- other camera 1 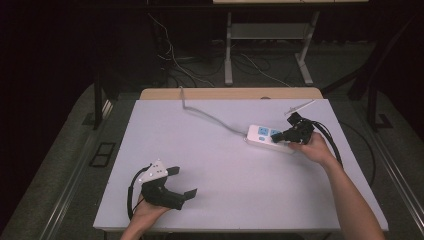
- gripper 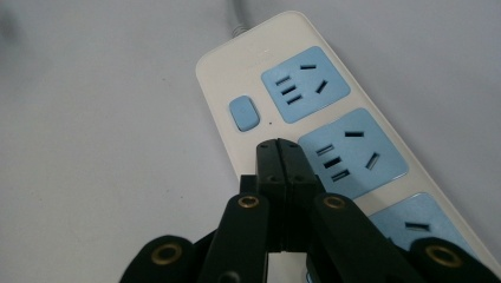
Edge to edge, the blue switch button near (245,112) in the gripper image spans 0.012 m.
